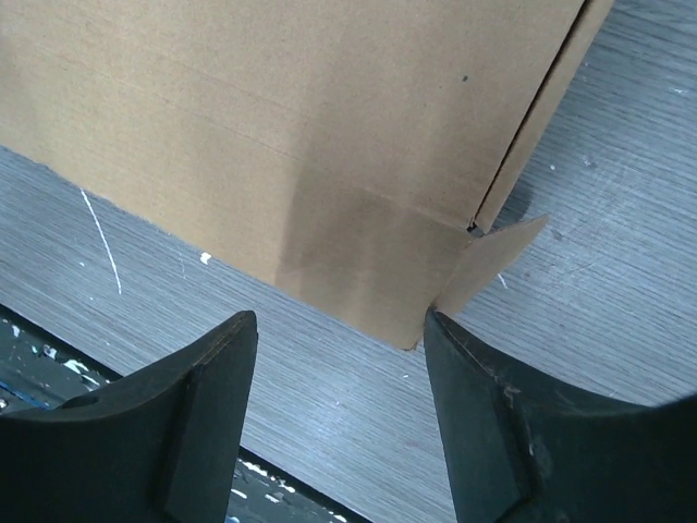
[INFO] remaining stroke from the gripper tips to the cardboard seen at (x=325, y=144): 3 cm
